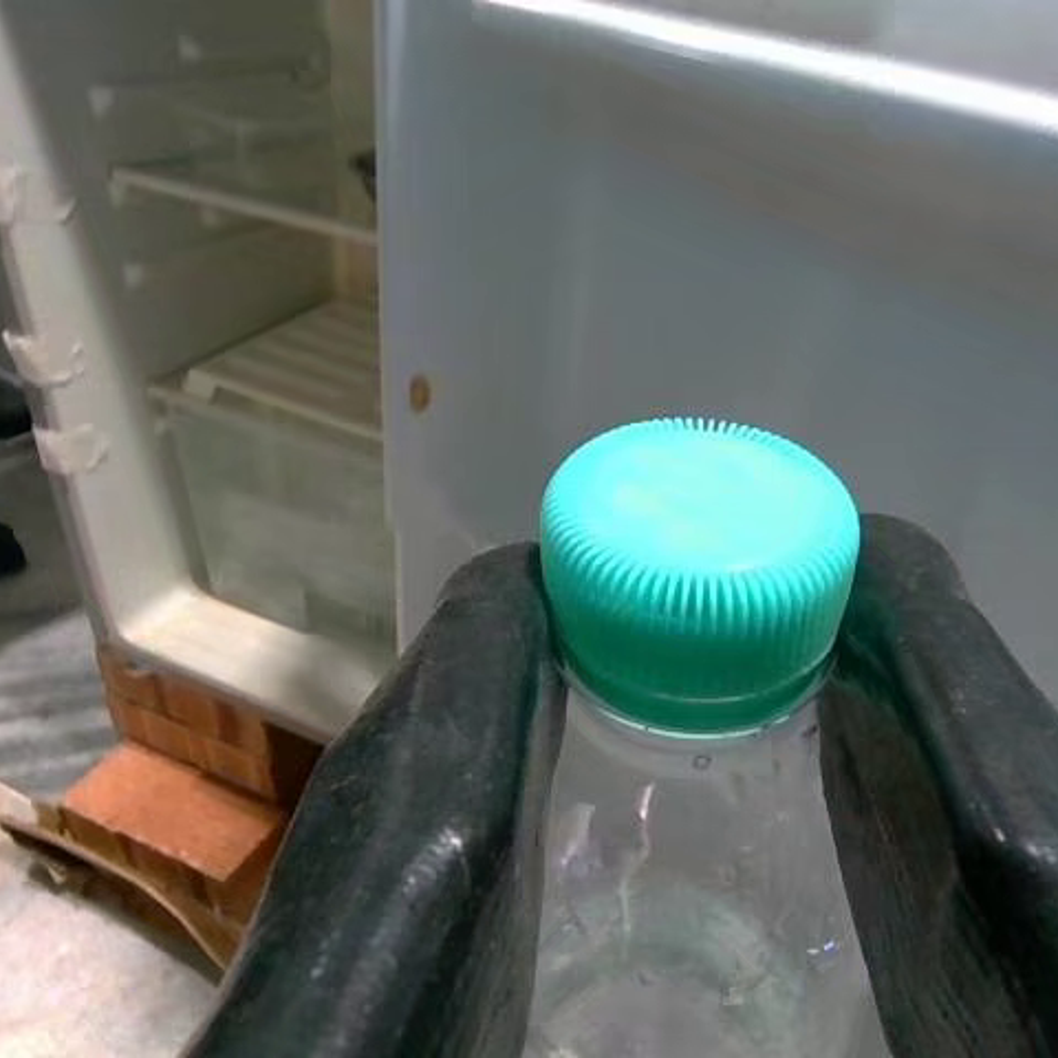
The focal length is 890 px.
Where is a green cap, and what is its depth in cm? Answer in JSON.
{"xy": [697, 538], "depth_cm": 7.5}
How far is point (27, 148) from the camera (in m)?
0.592
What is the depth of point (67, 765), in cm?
95.2
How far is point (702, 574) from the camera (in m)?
0.071
